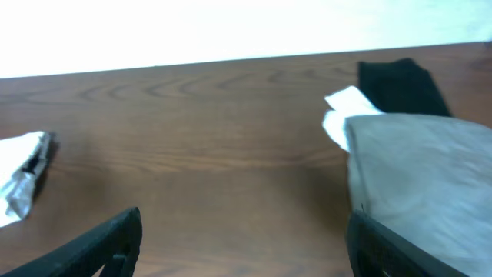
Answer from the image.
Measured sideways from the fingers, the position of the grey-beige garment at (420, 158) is 287 millimetres right.
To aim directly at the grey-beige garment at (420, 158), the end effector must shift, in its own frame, down.
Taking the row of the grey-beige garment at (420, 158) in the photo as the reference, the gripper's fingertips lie below it.
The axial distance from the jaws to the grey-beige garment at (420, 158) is 284 millimetres.
